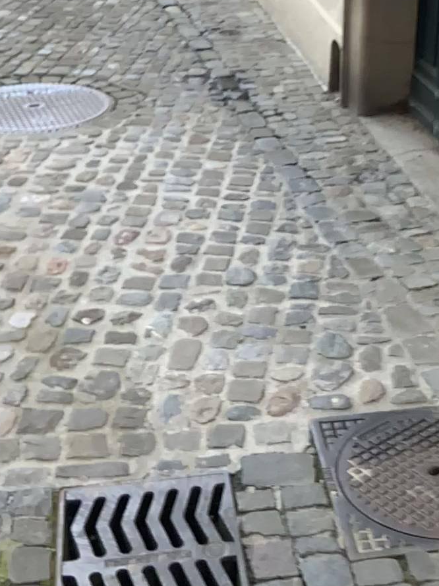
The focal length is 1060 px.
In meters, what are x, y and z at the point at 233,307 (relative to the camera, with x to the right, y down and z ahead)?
(0.04, 0.04, 3.28)

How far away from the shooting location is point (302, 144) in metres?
4.47

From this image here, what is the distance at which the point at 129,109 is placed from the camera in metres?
4.90

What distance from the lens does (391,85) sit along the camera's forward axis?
15.2 feet

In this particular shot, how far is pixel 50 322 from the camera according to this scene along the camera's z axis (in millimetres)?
3198

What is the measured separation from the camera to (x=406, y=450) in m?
2.63

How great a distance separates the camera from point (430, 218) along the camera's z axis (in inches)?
150

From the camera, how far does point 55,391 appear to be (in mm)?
2885

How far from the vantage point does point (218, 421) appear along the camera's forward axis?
109 inches

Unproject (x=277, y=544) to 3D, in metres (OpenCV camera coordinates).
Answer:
(0.13, 0.53, 2.36)

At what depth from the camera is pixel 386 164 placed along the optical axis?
425cm
